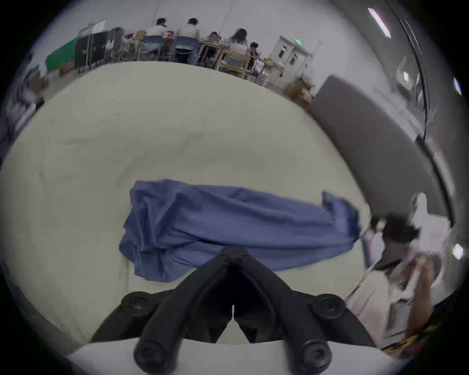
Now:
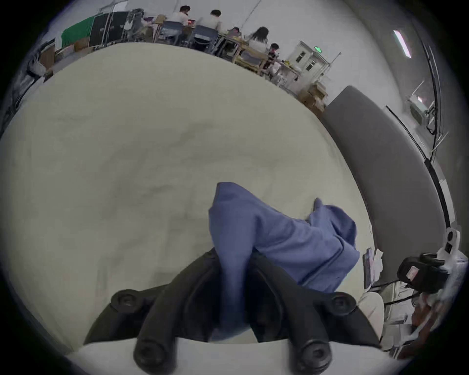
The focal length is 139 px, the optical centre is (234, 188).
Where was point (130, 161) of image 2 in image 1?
[143, 175]
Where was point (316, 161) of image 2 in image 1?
[305, 154]
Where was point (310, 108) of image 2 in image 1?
[297, 102]
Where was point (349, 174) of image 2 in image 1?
[341, 161]
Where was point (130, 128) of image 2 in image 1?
[137, 147]
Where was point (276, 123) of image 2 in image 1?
[263, 124]
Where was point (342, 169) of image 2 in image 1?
[333, 158]
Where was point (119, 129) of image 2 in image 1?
[128, 149]
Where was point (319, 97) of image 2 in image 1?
[306, 88]
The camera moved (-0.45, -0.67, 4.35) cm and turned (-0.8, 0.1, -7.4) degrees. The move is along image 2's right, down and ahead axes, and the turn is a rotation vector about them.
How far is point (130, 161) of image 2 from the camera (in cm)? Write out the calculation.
Match in image 1: (143, 175)
Lens distortion: too large to triangulate
Depth ≈ 15.3 cm
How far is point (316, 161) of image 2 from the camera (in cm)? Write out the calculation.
Match in image 1: (305, 154)
Lens distortion: too large to triangulate
Depth ≈ 42.2 cm
